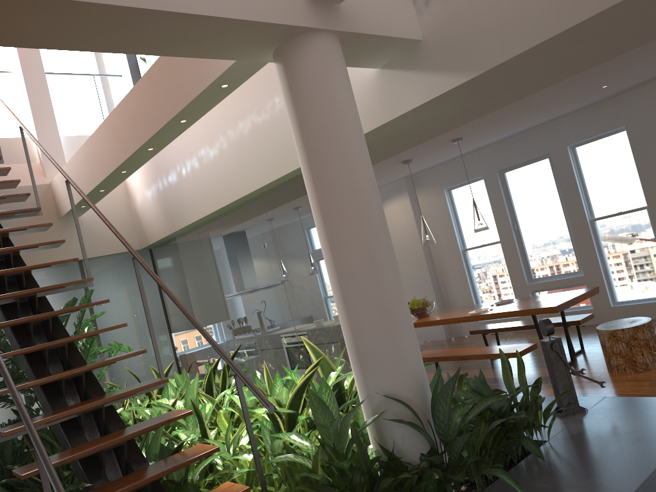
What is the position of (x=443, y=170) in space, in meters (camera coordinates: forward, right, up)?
(8.86, 1.79, 1.17)

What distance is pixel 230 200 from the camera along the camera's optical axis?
4.70m

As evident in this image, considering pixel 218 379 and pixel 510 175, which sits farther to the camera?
pixel 510 175

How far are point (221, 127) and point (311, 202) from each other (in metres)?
2.27

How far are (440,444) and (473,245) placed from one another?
21.7ft

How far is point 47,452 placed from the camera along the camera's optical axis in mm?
3155

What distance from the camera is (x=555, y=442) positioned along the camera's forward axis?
2947 millimetres

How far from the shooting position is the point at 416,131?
3759 millimetres

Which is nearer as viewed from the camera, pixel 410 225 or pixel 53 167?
pixel 53 167

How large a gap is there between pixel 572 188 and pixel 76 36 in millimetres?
6677

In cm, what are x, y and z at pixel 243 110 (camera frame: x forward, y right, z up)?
(435, -64, 103)

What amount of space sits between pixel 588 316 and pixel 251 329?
3588 mm

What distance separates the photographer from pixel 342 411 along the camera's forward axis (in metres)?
3.50

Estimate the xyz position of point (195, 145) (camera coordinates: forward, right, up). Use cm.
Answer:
(500, -117, 88)

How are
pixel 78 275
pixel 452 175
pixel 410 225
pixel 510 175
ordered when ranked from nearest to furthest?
pixel 78 275
pixel 510 175
pixel 452 175
pixel 410 225

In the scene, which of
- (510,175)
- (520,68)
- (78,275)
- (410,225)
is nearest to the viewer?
(520,68)

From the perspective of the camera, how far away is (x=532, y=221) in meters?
7.95

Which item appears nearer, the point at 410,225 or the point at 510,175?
the point at 510,175

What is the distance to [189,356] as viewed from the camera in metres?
6.10

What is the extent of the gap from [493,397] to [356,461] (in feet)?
2.19

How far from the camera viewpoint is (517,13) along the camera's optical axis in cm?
259

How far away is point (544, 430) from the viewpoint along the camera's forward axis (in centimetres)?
315

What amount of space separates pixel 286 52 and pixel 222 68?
2.12 feet
